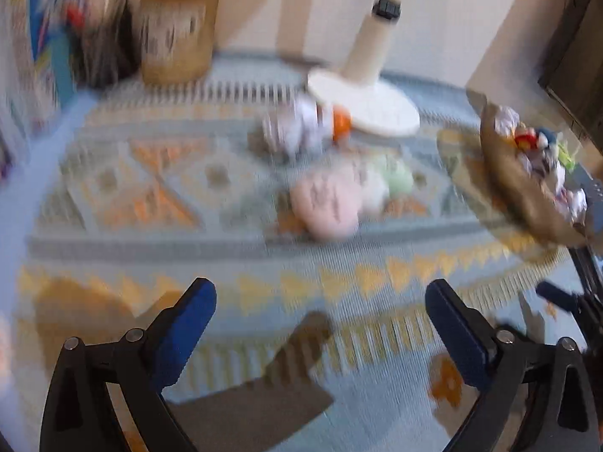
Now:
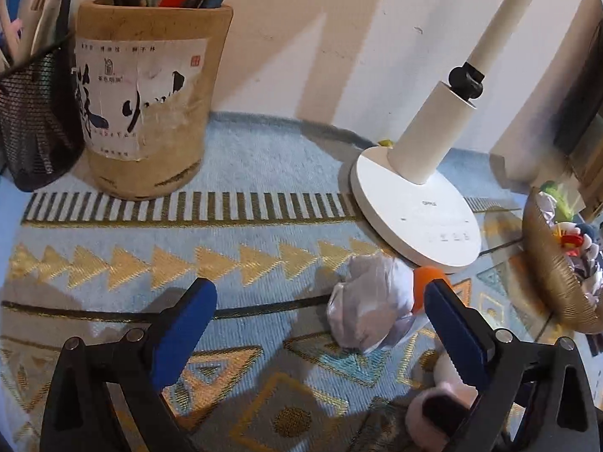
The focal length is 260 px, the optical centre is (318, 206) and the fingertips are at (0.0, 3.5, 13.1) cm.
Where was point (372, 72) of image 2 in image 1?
[325, 15]
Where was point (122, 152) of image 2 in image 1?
[162, 61]
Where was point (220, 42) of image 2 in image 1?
[214, 6]
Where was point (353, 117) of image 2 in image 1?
[317, 47]
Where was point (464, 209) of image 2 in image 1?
[407, 106]
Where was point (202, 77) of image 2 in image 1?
[204, 24]
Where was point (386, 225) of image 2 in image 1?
[327, 102]
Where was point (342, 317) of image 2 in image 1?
[271, 131]
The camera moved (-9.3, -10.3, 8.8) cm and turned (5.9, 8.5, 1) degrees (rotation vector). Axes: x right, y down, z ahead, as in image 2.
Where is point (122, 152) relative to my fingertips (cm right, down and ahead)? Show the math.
Match in image 1: (162, 61)
Lens distortion: too large to triangulate
Depth by eye ≈ 11.1 cm
Right of the camera ≈ -10.9 cm
Down from the camera ≈ -3.0 cm
From the fingertips = (right, down, depth) − fingertips = (-10.9, -3.0, 11.1) − (0.0, 3.5, 13.1) = (-10.9, -6.5, -2.0) cm
Would closing now pinch that exact spot? no
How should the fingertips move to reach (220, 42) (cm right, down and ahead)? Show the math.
Match in image 1: (214, 6)
Lens distortion: too large to triangulate
Depth by eye ≈ 11.3 cm
Right of the camera ≈ -5.3 cm
Down from the camera ≈ -8.9 cm
From the fingertips = (right, down, depth) − fingertips = (-5.3, -8.9, 11.3) − (0.0, 3.5, 13.1) = (-5.3, -12.4, -1.8) cm
Would closing now pinch that exact spot? no
